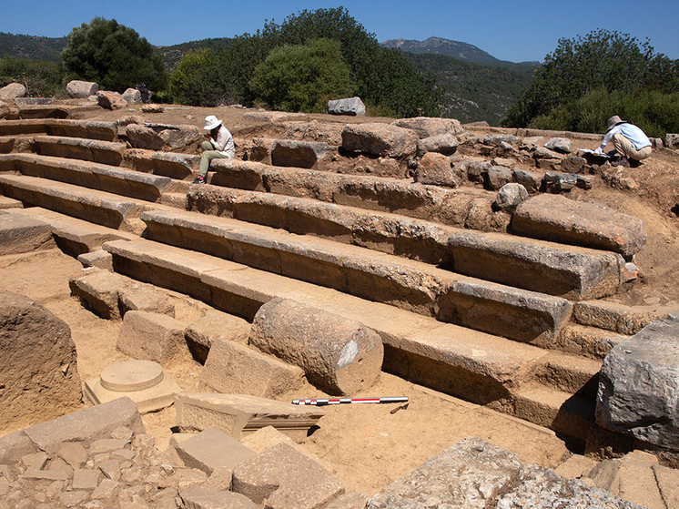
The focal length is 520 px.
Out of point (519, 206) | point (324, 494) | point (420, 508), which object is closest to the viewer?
point (420, 508)

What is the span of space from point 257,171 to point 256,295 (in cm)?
238

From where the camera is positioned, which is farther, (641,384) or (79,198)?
(79,198)

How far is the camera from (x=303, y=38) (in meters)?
34.3

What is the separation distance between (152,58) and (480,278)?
36430mm

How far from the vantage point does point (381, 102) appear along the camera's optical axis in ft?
95.6

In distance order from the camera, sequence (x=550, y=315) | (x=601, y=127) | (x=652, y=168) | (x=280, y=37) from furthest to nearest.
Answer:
(x=280, y=37), (x=601, y=127), (x=652, y=168), (x=550, y=315)

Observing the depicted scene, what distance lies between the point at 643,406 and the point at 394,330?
5.97 feet

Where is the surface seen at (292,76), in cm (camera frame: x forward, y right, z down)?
(2038, -182, -693)

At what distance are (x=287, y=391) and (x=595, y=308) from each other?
2.34 metres

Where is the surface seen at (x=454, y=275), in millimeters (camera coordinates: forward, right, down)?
(4633, 1017, 185)

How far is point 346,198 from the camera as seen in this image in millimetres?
5988

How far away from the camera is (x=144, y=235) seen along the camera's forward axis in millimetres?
7215

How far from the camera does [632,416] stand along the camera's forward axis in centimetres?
285

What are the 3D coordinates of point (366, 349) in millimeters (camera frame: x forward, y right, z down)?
(3928, 201, 709)

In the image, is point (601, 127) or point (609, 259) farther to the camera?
point (601, 127)

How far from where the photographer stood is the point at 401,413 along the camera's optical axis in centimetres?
378

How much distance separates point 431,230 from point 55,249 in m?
5.80

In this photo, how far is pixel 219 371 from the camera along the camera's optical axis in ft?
13.6

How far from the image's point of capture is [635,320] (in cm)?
364

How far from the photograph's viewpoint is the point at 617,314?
146 inches

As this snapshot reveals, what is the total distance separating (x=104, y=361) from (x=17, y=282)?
8.70 ft

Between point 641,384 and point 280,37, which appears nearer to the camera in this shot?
point 641,384
